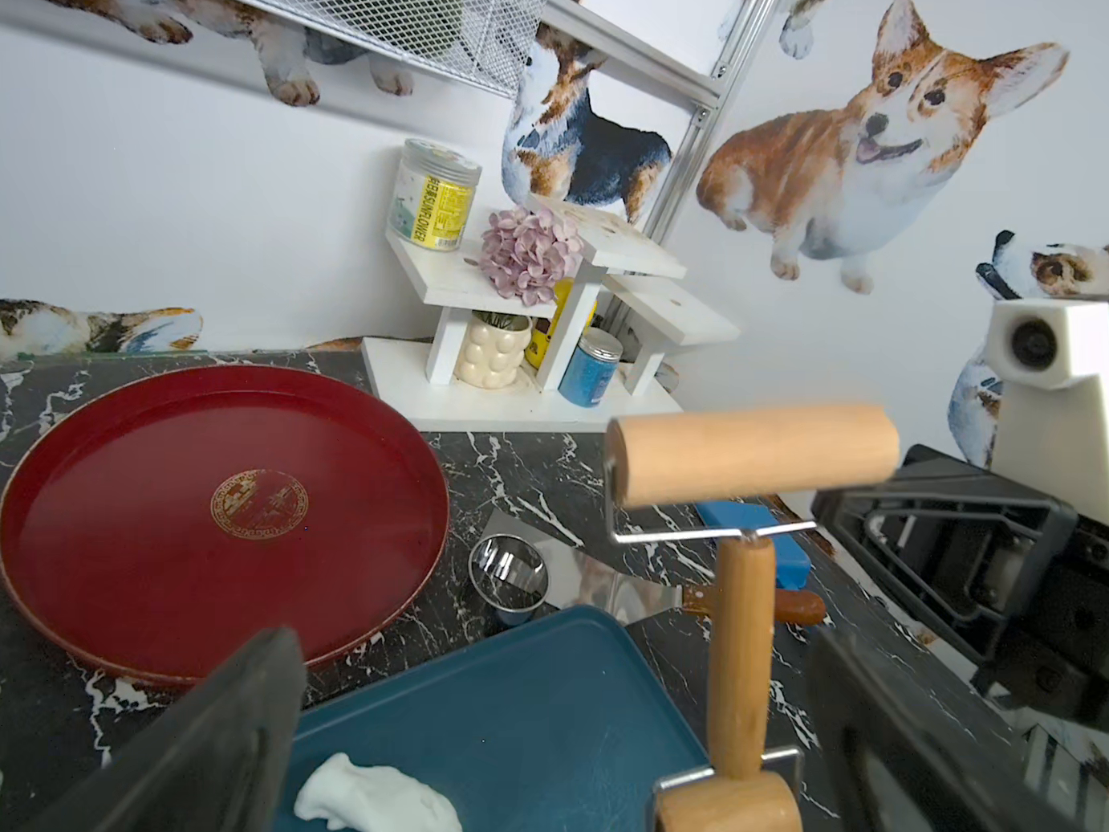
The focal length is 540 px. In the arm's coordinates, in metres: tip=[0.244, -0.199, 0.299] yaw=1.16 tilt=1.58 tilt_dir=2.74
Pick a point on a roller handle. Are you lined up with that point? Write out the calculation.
Roller handle: at (739, 659)
Spot straight below the gripper: below the picture
Offset right in the picture ≈ 0.099 m
Offset up in the picture ≈ 0.069 m
Picture right, in the arm's axes = (cos(yaw), sin(yaw)) = (cos(1.16), sin(1.16)) = (0.399, 0.917)
Picture up, in the arm's axes = (-sin(yaw), cos(yaw)) = (-0.917, 0.399)
Move = offset right × picture right + offset up × picture up = 0.099 × (0.399, 0.917) + 0.069 × (-0.917, 0.399) = (-0.024, 0.118) m
Target = tip + move = (0.244, -0.199) + (-0.024, 0.118) = (0.220, -0.081) m
Distance to move = √((-0.024)² + 0.118²) = 0.120 m
Lined up (within 0.02 m)? 0.120 ≥ 0.02, so no
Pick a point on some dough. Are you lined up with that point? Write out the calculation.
Dough: at (380, 801)
Spot straight below the gripper: below the picture
Offset right in the picture ≈ 0.002 m
Offset up in the picture ≈ 0.100 m
Picture right, in the arm's axes = (cos(yaw), sin(yaw)) = (cos(1.16), sin(1.16)) = (0.399, 0.917)
Picture up, in the arm's axes = (-sin(yaw), cos(yaw)) = (-0.917, 0.399)
Move = offset right × picture right + offset up × picture up = 0.002 × (0.399, 0.917) + 0.100 × (-0.917, 0.399) = (-0.091, 0.042) m
Target = tip + move = (0.244, -0.199) + (-0.091, 0.042) = (0.153, -0.157) m
Distance to move = √((-0.091)² + 0.042²) = 0.100 m
Lined up (within 0.02 m)? 0.100 ≥ 0.02, so no
